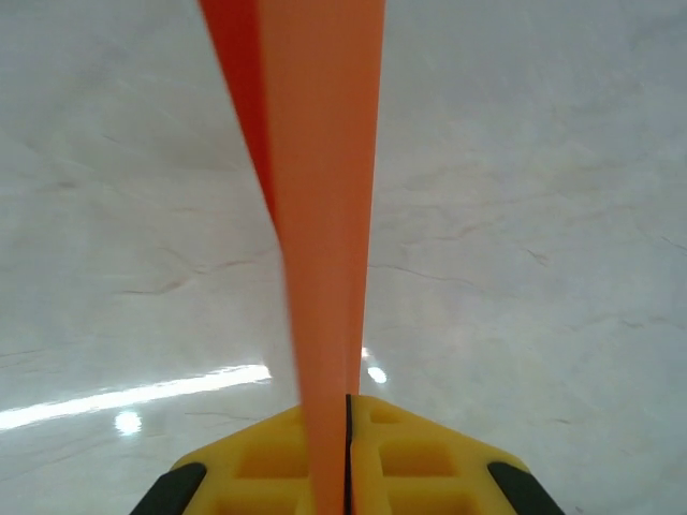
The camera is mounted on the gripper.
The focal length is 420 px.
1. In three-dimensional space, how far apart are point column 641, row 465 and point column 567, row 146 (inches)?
around 9.4 inches
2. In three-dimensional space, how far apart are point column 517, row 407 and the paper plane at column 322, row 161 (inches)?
around 7.3 inches
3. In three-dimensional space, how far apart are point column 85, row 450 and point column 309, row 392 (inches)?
around 3.9 inches
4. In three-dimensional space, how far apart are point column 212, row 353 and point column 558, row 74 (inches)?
around 8.5 inches
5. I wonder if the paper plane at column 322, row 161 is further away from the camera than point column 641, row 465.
no
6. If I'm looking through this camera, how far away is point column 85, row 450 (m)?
around 0.180 metres
